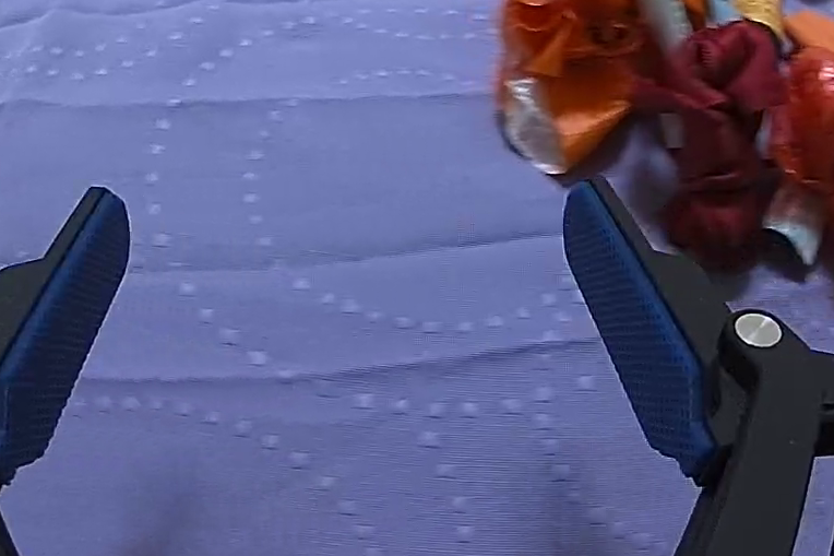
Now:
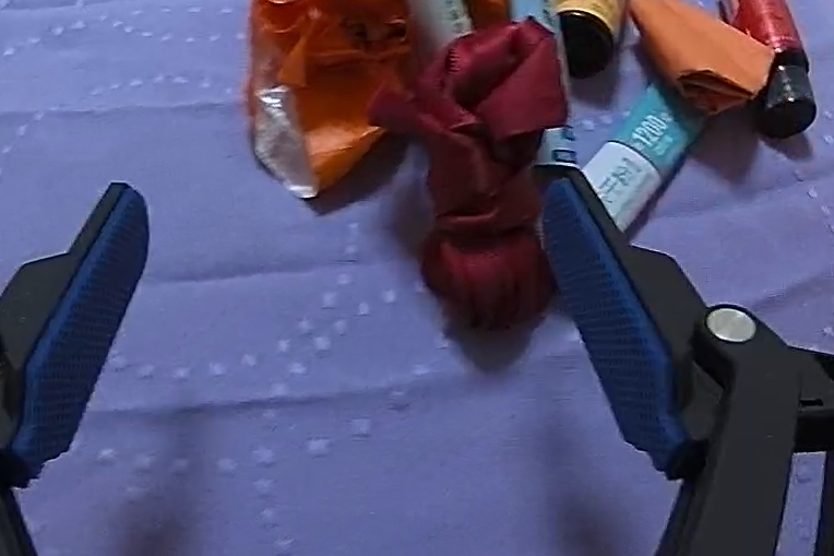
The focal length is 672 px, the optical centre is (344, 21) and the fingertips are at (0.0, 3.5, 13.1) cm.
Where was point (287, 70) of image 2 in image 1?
[541, 63]
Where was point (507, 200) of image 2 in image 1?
[744, 165]
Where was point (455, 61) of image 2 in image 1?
[707, 52]
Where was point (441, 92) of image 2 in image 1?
[691, 77]
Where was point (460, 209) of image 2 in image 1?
[713, 171]
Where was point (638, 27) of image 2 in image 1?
[790, 40]
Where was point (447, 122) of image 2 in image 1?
[702, 101]
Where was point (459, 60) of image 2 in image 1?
[710, 51]
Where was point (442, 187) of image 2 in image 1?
[693, 156]
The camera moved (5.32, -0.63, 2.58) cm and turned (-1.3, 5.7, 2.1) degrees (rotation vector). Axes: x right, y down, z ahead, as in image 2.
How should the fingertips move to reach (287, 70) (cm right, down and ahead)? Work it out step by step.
Same point in image 1: (541, 63)
Lens distortion: small
Corrected for the turn = (541, 63) rotated by (1.3, -5.7, -2.1) degrees = (471, 41)
Disparity in x = 471 - 287 = 184 px
Pixels from centre = 471 - 344 = 127 px
Depth = (focal length * move right - pixels from centre * move ahead) / disparity = (672 * 5.32 - 127 * 2.58) / 184 = (3575.04 - 327.66) / 184 = 3247.38 / 184 = 17.6 cm
Right of the camera = (x - centre x) * depth / focal length = (287 - 344) * 17.6 / 672 = -1.5 cm
Down from the camera = (y - centre y) * depth / focal length = (70 - 21) * 17.6 / 672 = 1.3 cm
Offset = (right, down, depth) - fingertips = (-1.5, 1.3, 17.6) - (0.0, 3.5, 13.1) = (-1.5, -2.2, 4.5) cm
Between the fingers? no
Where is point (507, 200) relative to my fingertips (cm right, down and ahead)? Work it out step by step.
Same point in image 1: (744, 165)
Lens distortion: too large to triangulate
Depth by eye ≈ 13.7 cm
Right of the camera ≈ 3.5 cm
Down from the camera ≈ 3.8 cm
Offset = (right, down, depth) - fingertips = (3.5, 3.8, 13.7) - (0.0, 3.5, 13.1) = (3.5, 0.3, 0.6) cm
Between the fingers? maybe
